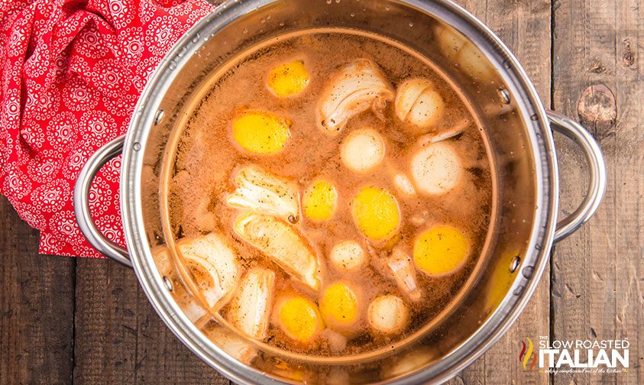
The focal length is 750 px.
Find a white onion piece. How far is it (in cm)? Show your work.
Position in the image: (280, 245)
Edges: (241, 215), (319, 282)
Apparent size = √((319 − 241)² + (282 − 215)²) = 103 px
True size ≈ 9.9 cm
Distance from the camera = focal length × true size ÷ apparent size = 750 × 9.9 ÷ 103 = 72.1 cm
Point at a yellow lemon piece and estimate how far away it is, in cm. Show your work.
Position in the image: (261, 131)
Edges: (232, 129), (290, 134)
Apparent size = √((290 − 232)² + (134 − 129)²) = 58 px
True size ≈ 5.6 cm
Distance from the camera = focal length × true size ÷ apparent size = 750 × 5.6 ÷ 58 = 72.4 cm
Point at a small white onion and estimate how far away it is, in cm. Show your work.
Position in the image: (436, 169)
Edges: (426, 193), (445, 143)
Apparent size = √((445 − 426)² + (193 − 143)²) = 53 px
True size ≈ 5.1 cm
Distance from the camera = focal length × true size ÷ apparent size = 750 × 5.1 ÷ 53 = 72.2 cm
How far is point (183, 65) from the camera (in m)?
0.680
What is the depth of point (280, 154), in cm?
72.2
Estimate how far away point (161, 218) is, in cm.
74.2
